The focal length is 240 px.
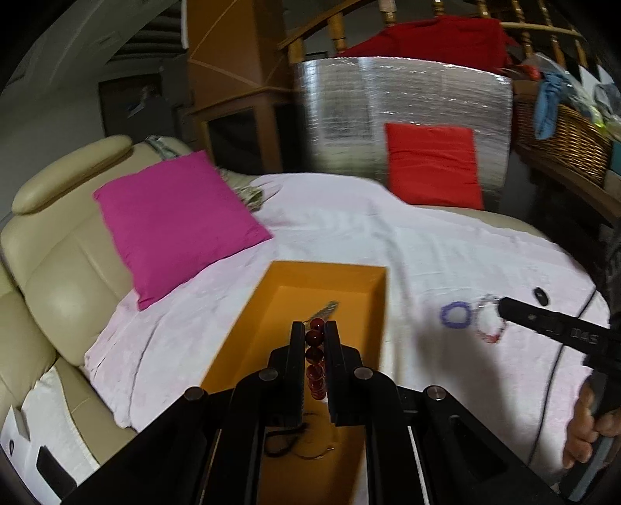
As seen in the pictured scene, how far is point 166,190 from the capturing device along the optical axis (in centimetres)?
51.1

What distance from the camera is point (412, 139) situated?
83.0 cm

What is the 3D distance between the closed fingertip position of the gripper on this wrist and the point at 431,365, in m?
0.247

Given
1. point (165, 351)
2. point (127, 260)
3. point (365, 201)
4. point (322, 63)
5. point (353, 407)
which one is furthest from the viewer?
point (322, 63)

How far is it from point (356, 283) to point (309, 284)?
0.282ft

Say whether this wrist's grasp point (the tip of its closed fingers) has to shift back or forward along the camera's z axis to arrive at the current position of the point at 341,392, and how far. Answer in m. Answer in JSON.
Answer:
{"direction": "back", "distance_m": 0.058}

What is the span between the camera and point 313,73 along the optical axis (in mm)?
822

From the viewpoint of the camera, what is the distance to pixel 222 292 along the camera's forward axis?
18.45 inches

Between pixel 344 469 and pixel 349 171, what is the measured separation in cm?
114.4

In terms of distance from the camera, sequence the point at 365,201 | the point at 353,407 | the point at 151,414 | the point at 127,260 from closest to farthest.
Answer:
1. the point at 353,407
2. the point at 151,414
3. the point at 127,260
4. the point at 365,201

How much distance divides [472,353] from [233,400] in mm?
349

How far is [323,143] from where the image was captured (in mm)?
1040

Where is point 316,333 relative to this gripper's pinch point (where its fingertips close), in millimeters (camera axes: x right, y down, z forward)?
(3, -2, -16)

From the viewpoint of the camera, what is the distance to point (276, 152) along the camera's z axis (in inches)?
37.18

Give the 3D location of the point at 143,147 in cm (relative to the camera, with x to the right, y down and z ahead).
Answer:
(-67.9, -48.6, 70.8)

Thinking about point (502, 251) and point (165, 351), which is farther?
point (502, 251)

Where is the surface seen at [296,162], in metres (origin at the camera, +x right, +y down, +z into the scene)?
(-0.066, -0.508, 1.091)

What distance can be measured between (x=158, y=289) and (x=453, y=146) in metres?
1.133

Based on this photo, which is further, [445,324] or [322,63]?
[322,63]

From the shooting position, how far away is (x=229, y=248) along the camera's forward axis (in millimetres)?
568

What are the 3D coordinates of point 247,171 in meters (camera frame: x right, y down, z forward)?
(-0.290, -0.441, 1.022)

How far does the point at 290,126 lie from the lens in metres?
0.989

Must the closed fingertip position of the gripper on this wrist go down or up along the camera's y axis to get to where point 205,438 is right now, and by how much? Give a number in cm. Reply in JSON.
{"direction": "down", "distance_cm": 1.8}

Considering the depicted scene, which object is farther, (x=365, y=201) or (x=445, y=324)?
(x=365, y=201)

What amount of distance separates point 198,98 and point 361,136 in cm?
79.9

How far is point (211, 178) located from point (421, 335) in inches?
25.23

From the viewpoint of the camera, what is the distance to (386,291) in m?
0.329
